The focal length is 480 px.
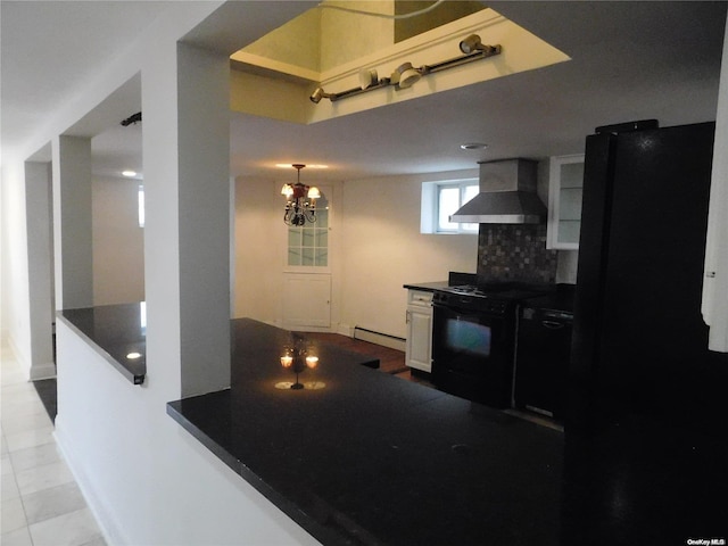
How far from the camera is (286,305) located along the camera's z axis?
6.79 meters

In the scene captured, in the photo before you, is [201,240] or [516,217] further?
[516,217]

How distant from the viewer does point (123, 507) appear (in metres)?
2.15

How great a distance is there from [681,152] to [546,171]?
318cm

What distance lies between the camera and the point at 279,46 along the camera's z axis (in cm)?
274

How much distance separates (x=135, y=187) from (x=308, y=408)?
243 inches

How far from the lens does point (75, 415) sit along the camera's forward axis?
2904 millimetres

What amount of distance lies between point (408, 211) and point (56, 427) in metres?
4.00

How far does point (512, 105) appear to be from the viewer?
2367 mm

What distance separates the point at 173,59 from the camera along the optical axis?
1492 millimetres

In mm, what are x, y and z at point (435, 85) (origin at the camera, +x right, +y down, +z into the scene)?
(324, -853, 2186)

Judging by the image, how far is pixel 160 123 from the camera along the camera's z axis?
1.57 meters

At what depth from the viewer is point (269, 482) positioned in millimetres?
1052

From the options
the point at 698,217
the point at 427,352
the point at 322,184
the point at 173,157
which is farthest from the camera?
the point at 322,184

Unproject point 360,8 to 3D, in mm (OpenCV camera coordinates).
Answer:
(-24, -1599, 2900)

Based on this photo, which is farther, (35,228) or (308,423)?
(35,228)

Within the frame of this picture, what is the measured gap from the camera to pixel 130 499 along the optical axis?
206cm

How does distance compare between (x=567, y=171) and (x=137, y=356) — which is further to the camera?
(x=567, y=171)

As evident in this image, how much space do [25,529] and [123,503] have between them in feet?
2.46

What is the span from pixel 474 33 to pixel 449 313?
2.62 meters

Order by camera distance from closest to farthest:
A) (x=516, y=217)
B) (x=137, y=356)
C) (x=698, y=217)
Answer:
(x=698, y=217) → (x=137, y=356) → (x=516, y=217)

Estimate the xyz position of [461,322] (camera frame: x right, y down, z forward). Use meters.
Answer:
(0.84, 0.43, 4.16)

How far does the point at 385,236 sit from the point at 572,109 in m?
3.68
